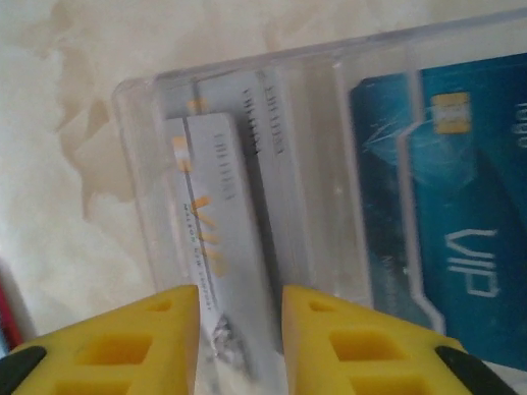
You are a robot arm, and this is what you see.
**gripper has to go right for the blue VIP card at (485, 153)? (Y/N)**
Y

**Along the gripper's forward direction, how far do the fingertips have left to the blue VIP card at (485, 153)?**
The blue VIP card at (485, 153) is 2.1 cm ahead.

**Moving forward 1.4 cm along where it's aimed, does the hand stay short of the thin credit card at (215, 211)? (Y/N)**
Y

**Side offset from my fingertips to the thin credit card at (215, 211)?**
Maybe 0.8 cm left.

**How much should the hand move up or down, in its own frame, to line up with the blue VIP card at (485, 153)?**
The up/down offset of the blue VIP card at (485, 153) from the tool axis, in the gripper's frame, is 3.0 cm up.

